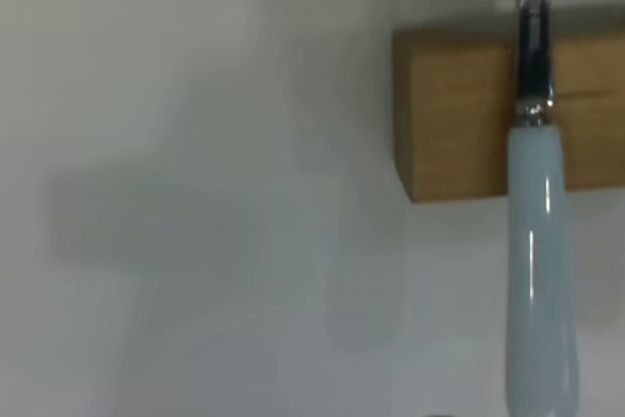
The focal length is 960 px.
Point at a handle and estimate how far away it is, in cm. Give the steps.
Location: (543, 378)
Endpoints: (508, 282), (570, 282)
Size in the image = 570 - 508 = 62 px
Real size ≈ 1.1 cm
Distance = focal length * real size / size in the image = 960 * 1.1 / 62 = 17.0 cm
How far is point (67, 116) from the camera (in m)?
0.217
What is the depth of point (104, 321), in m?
0.232
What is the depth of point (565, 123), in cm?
18.5
